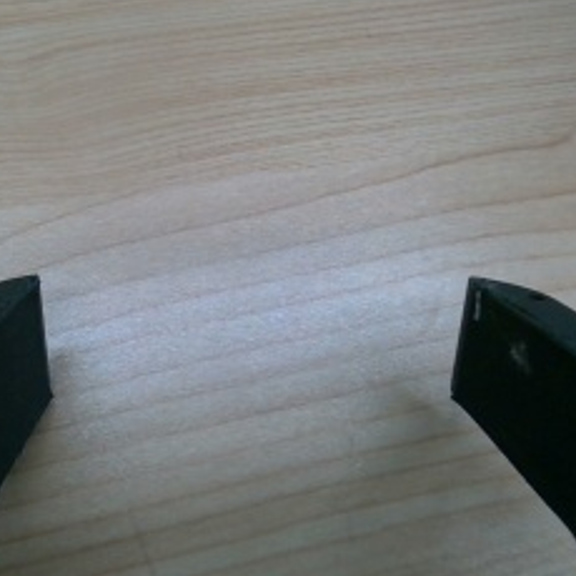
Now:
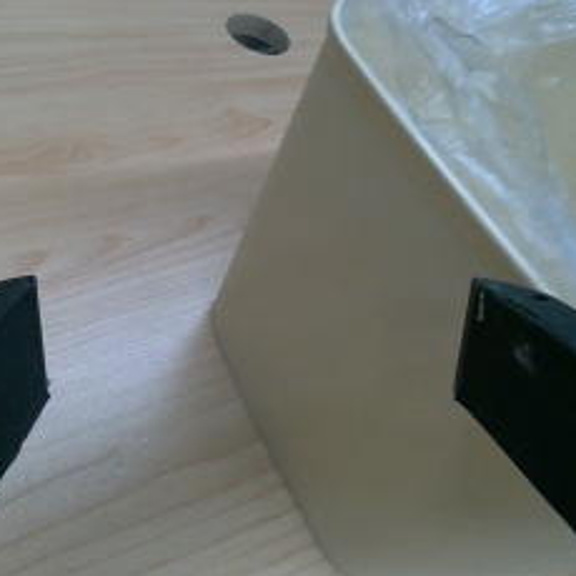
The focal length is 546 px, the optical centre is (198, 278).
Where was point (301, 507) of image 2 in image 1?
out of view
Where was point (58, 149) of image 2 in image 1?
out of view
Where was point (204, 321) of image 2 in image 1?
out of view
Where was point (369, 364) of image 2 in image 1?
out of view
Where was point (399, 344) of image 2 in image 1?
out of view
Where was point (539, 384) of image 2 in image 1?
on the gripper
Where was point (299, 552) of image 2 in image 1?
out of view
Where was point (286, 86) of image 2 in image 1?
out of view
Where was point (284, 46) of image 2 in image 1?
out of view
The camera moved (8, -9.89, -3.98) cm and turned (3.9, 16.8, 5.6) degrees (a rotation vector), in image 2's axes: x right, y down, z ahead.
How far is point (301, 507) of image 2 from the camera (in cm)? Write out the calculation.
Match in image 1: out of view, so can't triangulate
Estimated depth ≈ 20.8 cm
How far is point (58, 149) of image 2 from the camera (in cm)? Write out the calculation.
Match in image 1: out of view, so can't triangulate
Estimated depth ≈ 28.5 cm
